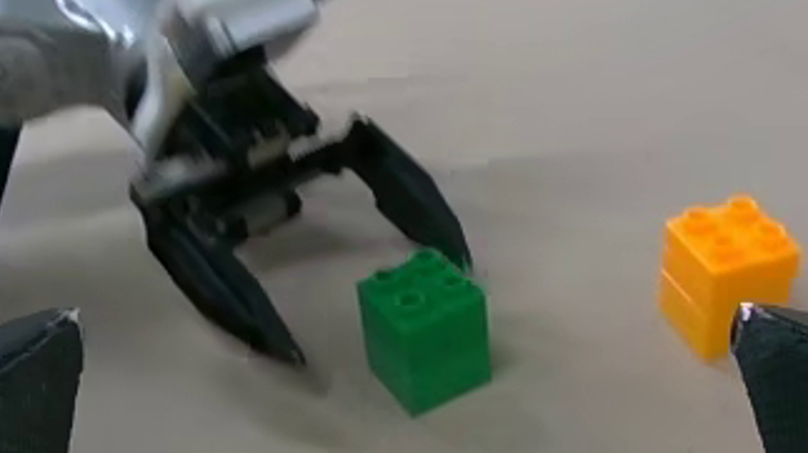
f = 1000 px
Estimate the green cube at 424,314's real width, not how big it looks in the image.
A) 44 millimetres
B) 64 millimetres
A

